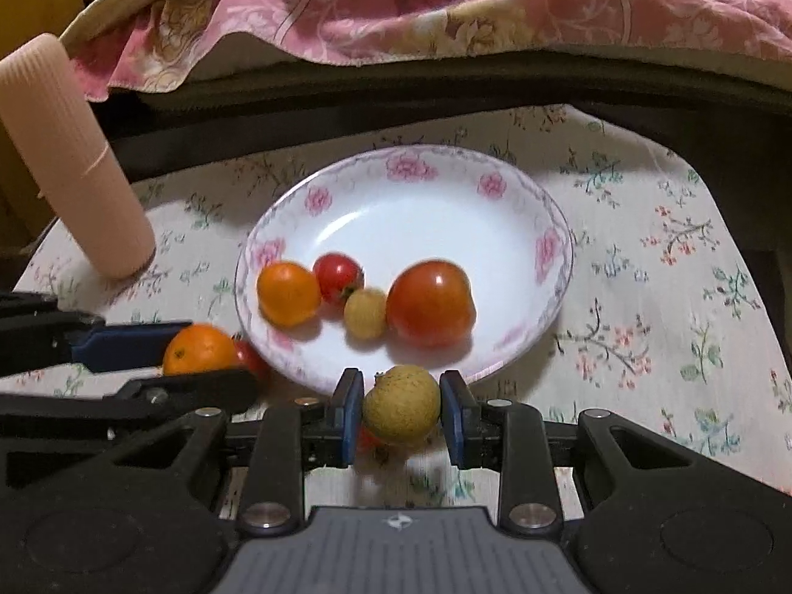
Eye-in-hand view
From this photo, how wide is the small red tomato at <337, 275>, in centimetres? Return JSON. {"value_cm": 2.4}
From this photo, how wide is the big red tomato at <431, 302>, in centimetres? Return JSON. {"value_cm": 4.2}
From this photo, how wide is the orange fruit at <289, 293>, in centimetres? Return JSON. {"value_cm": 3.4}
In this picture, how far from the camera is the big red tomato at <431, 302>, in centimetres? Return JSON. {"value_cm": 20.3}
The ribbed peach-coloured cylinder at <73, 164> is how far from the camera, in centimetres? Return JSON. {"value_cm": 23.1}
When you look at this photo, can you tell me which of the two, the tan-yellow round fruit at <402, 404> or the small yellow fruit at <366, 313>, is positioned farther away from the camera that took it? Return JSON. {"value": "small yellow fruit"}
